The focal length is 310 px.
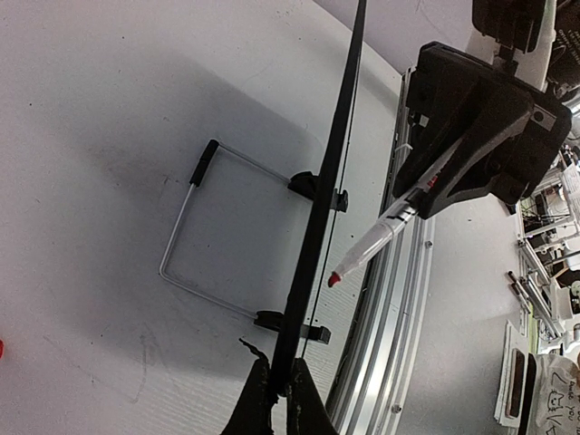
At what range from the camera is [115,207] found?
0.247 meters

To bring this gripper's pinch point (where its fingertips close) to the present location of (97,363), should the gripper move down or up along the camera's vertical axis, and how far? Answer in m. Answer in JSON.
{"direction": "down", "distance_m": 0.069}

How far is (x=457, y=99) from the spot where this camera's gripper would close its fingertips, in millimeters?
143

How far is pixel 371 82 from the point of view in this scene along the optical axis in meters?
0.552

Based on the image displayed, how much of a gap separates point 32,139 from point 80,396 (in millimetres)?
233

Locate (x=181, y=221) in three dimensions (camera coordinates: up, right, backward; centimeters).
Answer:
(-0.9, -9.3, -27.5)

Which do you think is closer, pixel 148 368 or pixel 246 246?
pixel 148 368

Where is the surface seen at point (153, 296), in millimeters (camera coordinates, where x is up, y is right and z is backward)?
(-72, -108, -239)

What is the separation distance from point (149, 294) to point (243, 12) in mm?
454

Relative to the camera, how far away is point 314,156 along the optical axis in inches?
15.36

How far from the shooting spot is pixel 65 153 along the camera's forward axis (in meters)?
0.236

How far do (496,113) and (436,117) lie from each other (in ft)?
0.100

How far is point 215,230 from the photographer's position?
0.289m

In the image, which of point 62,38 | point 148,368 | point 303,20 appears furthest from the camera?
point 303,20

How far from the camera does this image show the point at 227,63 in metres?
0.375

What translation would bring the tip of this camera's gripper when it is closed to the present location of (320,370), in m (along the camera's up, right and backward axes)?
(-0.113, 0.039, -0.197)

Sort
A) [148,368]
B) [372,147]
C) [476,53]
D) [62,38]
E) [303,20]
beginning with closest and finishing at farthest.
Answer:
[476,53]
[148,368]
[62,38]
[372,147]
[303,20]

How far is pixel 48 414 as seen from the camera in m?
0.156

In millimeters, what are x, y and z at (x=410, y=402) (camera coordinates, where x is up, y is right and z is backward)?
(-247, 167, -324)

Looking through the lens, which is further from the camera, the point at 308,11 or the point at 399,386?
the point at 308,11

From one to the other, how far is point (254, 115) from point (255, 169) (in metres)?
0.076

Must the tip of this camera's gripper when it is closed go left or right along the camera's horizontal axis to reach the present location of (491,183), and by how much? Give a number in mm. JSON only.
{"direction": "right", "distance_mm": 120}

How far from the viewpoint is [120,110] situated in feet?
0.916

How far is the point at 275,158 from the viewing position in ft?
1.171

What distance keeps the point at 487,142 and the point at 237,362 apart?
0.253 meters

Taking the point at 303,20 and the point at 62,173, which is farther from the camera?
the point at 303,20

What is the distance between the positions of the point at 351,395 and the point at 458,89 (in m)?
0.303
